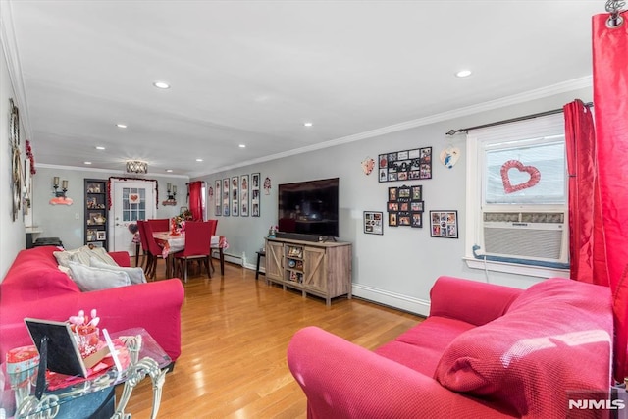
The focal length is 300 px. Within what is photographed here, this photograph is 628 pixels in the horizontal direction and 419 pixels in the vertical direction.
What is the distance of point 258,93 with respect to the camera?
2.58m

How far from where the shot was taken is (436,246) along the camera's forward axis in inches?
127

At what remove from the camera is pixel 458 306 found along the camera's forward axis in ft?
6.61

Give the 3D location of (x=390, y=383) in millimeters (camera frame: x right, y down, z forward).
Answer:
(221, 505, 863)

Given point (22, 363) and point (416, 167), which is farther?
point (416, 167)

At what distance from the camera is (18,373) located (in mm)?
1223

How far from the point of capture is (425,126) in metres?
3.30

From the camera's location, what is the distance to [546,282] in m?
1.61

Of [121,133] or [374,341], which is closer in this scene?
[374,341]

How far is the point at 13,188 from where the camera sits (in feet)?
7.57

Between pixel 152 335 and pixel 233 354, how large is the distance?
0.71m

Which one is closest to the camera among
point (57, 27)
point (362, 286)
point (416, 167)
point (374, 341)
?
point (57, 27)

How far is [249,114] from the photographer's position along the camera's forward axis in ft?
10.3

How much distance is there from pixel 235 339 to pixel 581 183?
312 cm

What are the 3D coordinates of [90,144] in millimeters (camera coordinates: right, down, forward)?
(-3387, -983, 4500)

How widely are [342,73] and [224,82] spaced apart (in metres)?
0.94

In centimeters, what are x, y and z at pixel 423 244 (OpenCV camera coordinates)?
(123, 40, 332)

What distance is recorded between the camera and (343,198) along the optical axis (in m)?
4.21

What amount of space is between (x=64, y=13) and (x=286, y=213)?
3621mm

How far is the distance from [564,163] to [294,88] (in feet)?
7.52

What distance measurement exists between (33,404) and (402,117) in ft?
11.2

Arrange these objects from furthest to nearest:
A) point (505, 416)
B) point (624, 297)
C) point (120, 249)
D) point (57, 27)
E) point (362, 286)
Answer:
point (120, 249)
point (362, 286)
point (57, 27)
point (624, 297)
point (505, 416)

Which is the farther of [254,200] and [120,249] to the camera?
[120,249]
